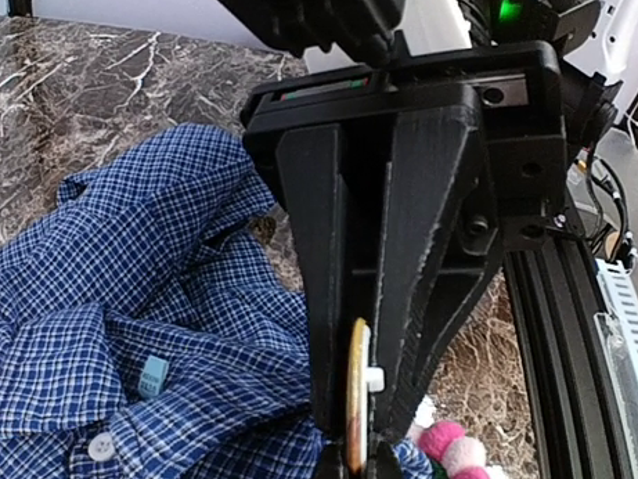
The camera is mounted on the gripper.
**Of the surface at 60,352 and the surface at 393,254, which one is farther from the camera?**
The surface at 60,352.

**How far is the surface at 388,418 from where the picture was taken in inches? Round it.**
4 inches.

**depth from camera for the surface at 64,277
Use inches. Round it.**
9 inches.

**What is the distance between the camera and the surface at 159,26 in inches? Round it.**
24 inches.

